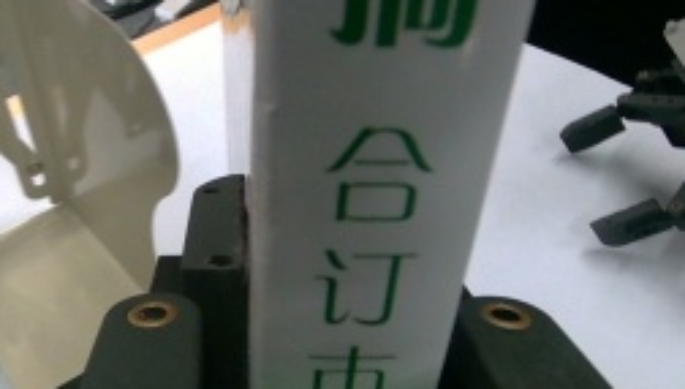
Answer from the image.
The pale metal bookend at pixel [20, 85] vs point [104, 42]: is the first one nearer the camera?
no
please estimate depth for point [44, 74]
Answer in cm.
28.5 cm
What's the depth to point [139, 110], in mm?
225 mm
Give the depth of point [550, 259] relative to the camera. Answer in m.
0.400 m
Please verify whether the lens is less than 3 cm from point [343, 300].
no
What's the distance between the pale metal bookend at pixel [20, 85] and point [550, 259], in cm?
33.6 cm
